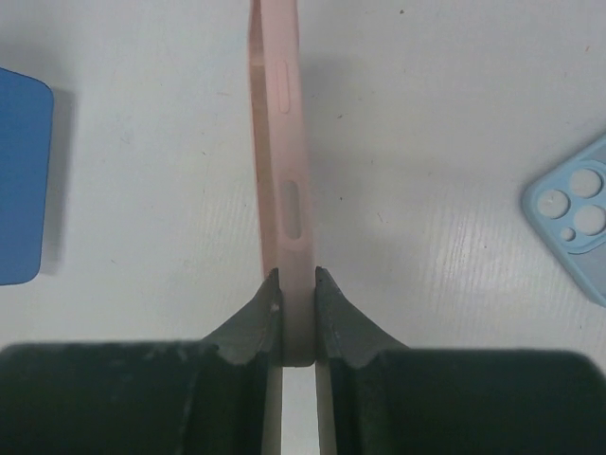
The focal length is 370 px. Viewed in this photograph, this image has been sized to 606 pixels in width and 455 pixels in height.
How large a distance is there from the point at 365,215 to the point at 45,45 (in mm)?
288

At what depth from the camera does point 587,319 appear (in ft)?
0.662

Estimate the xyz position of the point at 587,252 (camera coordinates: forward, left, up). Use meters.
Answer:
(0.196, -0.152, -0.011)

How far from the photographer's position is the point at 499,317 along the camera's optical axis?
0.698 ft

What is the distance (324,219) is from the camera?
23.8cm

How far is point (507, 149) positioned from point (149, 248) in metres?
0.245

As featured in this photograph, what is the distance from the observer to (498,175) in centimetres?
21.2

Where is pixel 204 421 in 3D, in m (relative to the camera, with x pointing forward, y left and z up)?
(0.042, 0.011, -0.022)

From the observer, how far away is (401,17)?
0.224 meters

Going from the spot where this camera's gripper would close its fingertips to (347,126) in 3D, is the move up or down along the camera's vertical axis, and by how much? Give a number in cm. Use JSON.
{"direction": "up", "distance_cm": 8.4}

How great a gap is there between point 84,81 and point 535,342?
360 mm

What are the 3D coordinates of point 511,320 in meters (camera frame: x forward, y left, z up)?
(0.211, -0.120, -0.051)

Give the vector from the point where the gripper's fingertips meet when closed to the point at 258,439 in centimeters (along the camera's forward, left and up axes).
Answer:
(-8.1, 0.7, -2.1)

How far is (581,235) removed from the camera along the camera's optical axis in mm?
197

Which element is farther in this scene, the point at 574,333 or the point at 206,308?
the point at 206,308

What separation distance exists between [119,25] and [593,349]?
378mm

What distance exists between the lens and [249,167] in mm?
250

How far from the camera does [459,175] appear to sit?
0.217 meters

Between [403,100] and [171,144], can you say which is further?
[171,144]

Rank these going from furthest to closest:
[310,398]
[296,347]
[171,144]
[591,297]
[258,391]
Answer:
[171,144] → [310,398] → [591,297] → [296,347] → [258,391]

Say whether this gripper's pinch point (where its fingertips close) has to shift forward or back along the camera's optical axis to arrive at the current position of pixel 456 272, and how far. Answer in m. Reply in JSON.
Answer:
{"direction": "forward", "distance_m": 0.069}

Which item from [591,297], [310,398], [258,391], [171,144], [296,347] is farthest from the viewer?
[171,144]

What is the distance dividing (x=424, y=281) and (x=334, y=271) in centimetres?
5.5

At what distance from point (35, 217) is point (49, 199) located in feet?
0.105

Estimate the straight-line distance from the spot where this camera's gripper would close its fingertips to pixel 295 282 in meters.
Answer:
0.037

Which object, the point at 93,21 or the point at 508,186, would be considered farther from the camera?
the point at 93,21

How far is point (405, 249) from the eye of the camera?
225 millimetres
